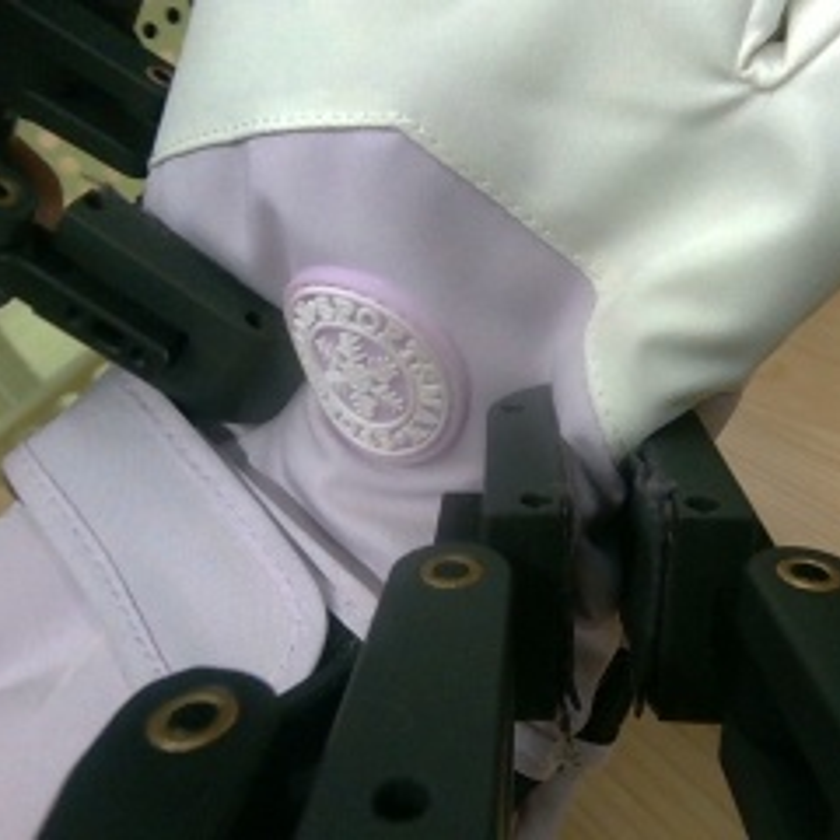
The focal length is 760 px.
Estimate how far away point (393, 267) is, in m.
0.093
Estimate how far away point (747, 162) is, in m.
0.084
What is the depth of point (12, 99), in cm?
13.1
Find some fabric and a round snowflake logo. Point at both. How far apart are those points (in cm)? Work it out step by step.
Fabric: pixel (533, 190), depth ≈ 8.8 cm
Round snowflake logo: pixel (379, 365), depth ≈ 9.8 cm
Offset in the image plane ≈ 2.8 cm
Depth offset = 9.8 - 8.8 = 1.0 cm
Total distance = √(offset in the image plane² + depth offset²) = √(2.8² + 1.0²) = 3.0 cm
